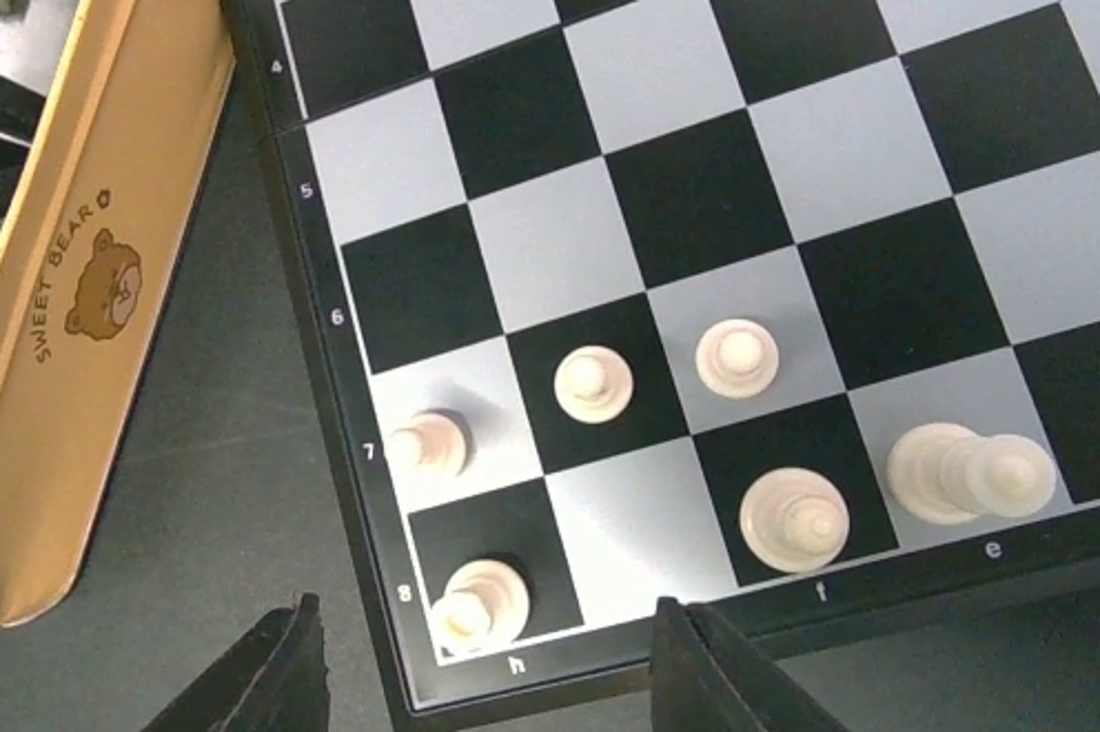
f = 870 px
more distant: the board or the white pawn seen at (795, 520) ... the board
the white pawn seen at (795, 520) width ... 0.02 metres
